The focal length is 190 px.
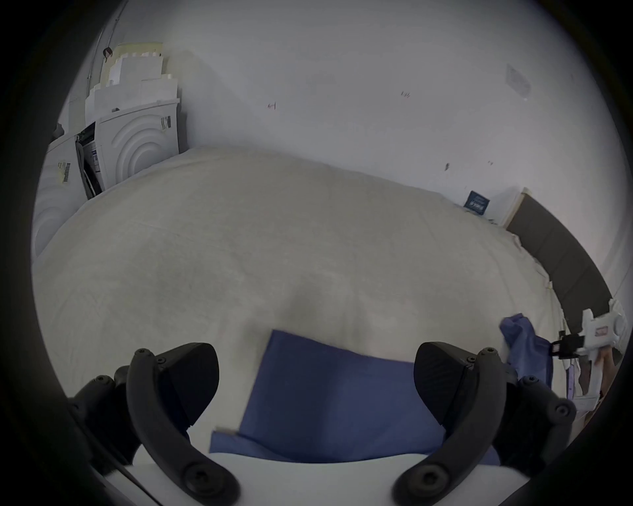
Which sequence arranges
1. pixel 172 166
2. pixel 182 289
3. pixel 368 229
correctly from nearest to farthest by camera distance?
pixel 182 289 → pixel 368 229 → pixel 172 166

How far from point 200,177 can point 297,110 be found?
0.599 meters

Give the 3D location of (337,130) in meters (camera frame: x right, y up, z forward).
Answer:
(0.102, 0.612, 0.799)

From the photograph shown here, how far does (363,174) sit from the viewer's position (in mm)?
825

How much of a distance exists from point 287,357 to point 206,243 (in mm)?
247

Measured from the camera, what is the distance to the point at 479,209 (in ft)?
2.813

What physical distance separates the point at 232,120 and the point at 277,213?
87.5cm

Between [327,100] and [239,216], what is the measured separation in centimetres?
76.8

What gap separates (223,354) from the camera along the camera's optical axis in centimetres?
18.2

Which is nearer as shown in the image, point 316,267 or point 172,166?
point 316,267

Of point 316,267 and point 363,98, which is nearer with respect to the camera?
point 316,267

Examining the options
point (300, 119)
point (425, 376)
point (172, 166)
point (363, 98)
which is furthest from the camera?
point (300, 119)

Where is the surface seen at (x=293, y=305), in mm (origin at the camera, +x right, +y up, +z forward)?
(-32, -73, 252)

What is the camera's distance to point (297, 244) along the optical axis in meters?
0.346

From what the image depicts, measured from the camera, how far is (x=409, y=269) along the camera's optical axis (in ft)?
1.144

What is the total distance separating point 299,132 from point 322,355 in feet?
3.226

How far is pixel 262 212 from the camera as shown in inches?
16.03

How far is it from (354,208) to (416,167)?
0.626m

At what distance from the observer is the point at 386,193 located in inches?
25.96

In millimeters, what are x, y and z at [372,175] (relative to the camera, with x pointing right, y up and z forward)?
(273, 384, 845)

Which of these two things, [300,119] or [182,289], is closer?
[182,289]

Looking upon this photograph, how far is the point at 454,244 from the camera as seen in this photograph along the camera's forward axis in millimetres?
466

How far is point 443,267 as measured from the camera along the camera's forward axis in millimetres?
375
